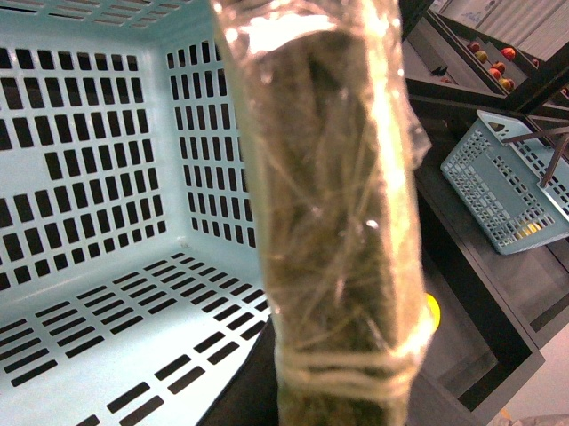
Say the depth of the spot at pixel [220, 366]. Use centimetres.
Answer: Maybe 24.4 cm.
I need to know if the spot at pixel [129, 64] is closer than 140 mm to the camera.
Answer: No
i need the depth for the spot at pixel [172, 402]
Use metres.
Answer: 0.222 m.
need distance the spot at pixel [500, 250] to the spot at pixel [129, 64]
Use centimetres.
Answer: Straight line: 98.2 cm.
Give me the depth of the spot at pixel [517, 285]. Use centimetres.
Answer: I'd estimate 89.0 cm.
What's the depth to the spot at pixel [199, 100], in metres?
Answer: Around 0.308 m.
